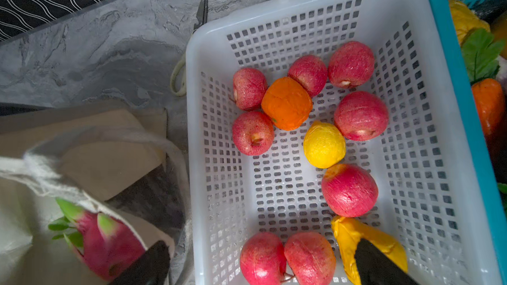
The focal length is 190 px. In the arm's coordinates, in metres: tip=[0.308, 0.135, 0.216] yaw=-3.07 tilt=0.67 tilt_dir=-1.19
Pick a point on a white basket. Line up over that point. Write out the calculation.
White basket: at (472, 183)
Spot straight below the gripper: (292, 201)
Gap right in the image ≈ 0.157 m
Gap up in the image ≈ 0.027 m
Image right, in the arm's axes = (cos(yaw), sin(yaw)) = (cos(-3.07), sin(-3.07)) = (-0.997, -0.072)
Image up, in the arm's axes = (-sin(yaw), cos(yaw)) = (0.072, -0.997)
Move = gap right × image right + gap up × image up = 0.157 × (-0.997, -0.072) + 0.027 × (0.072, -0.997) = (-0.155, -0.038) m
Goal = tip + move = (0.308, 0.135) + (-0.155, -0.038) = (0.153, 0.097) m
Length of the move = √((-0.155)² + (-0.038)²) = 0.160 m
Lined up before moving (within 0.02 m)? 0.160 ≥ 0.02, so no
